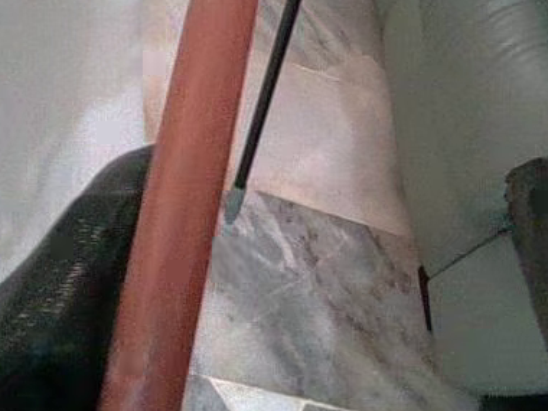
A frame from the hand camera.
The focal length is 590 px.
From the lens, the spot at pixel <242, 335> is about 81.1 cm away.
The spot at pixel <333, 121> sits 102.9 cm from the camera.
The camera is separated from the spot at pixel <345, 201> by 95.8 cm.
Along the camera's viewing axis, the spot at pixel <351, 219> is 94.6 cm out.
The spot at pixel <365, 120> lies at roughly 105.2 cm from the camera.
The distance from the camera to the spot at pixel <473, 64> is 72.3 cm.
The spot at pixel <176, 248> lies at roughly 6.5 cm from the camera.
